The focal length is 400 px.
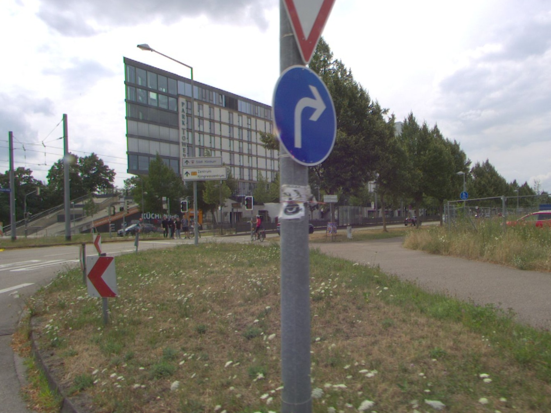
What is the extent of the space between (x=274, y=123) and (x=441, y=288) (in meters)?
6.95

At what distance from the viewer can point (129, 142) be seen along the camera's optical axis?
73316 millimetres

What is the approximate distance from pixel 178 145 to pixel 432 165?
52.5 meters

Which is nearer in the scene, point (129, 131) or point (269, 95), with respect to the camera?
point (269, 95)

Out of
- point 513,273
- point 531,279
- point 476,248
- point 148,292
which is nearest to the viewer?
point 148,292

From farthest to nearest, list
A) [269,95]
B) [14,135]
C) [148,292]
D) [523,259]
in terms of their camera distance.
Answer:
1. [14,135]
2. [523,259]
3. [148,292]
4. [269,95]

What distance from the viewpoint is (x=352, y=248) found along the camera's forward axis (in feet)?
63.0

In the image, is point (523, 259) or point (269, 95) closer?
point (269, 95)

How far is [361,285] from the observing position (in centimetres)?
777

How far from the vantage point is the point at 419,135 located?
1816 inches

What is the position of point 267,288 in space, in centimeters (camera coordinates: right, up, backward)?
(-15, -152, -777)

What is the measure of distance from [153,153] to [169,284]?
7157 cm

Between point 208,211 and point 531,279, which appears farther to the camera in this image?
point 208,211

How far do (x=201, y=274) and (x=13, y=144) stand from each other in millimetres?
31852

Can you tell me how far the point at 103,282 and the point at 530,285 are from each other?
7.74 metres

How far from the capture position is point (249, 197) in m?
29.0

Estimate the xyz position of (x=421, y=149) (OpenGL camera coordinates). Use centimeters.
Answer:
(1703, 632, -4531)

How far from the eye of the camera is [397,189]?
125 feet

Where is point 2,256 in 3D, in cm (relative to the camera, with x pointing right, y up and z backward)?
(-1172, -209, -1863)

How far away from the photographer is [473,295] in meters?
7.14

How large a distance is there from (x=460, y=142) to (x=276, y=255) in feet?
156

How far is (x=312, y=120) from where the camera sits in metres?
2.76

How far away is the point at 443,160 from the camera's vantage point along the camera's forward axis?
4387 centimetres
